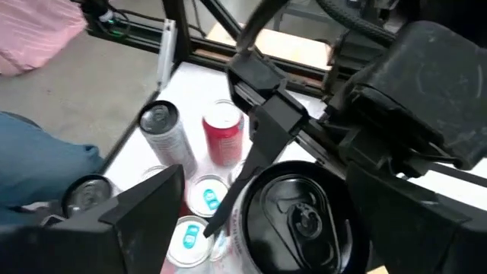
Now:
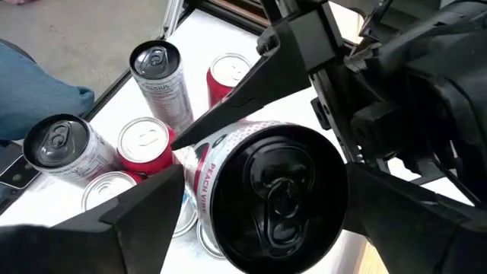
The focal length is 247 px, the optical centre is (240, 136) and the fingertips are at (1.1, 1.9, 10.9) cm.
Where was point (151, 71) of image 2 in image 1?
[155, 127]
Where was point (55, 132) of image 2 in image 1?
[84, 191]
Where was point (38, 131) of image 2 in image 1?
[70, 192]
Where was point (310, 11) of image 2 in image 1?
[272, 96]
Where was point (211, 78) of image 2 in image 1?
[206, 124]
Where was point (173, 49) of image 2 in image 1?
[171, 106]
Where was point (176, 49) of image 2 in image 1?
[174, 106]
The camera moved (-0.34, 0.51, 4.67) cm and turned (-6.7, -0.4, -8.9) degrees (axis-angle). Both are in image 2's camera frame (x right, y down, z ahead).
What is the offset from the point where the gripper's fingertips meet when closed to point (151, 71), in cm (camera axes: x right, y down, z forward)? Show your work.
In image 1: (155, 127)
Lens distortion: small
With the camera's turn undone = (155, 127) rotated by (6.7, 0.4, 8.9) degrees = (160, 85)
Shift in y = 85 − 71 = 14 px
Pixels from centre = 85 − 136 = -51 px
Depth = (focal length × move down − pixels from centre × move ahead) / shift = (247 × 0.51 − (-51) × 4.67) / 14 = (125.97 − (-238.17)) / 14 = 364.14 / 14 = 26.0 cm
Right of the camera = (x − centre x) × depth / focal length = (151 − 240) × 26.0 / 247 = -9.4 cm
Down from the camera = (y − centre y) × depth / focal length = (71 − 136) × 26.0 / 247 = -6.8 cm
From the fingertips = (right, down, depth) − fingertips = (-9.4, -6.8, 26.0) − (1.1, 1.9, 10.9) = (-10.5, -8.7, 15.1) cm
Is that point where the fingertips would close? no
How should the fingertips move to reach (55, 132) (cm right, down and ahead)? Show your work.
In image 1: (84, 191)
Lens distortion: small
With the camera's turn undone = (84, 191) rotated by (6.7, 0.4, 8.9) degrees = (84, 137)
Shift in x = 84 − 55 = 29 px
Pixels from centre = 84 − 240 = -156 px
Depth = (focal length × move right − pixels from centre × move ahead) / shift = (247 × (-0.34) − (-156) × 4.67) / 29 = (-83.98 − (-728.52)) / 29 = 644.54 / 29 = 22.2 cm
Right of the camera ≈ -16.9 cm
Down from the camera ≈ -0.4 cm
From the fingertips = (right, down, depth) − fingertips = (-16.9, -0.4, 22.2) − (1.1, 1.9, 10.9) = (-18.0, -2.3, 11.3) cm
Is that point where the fingertips would close? no
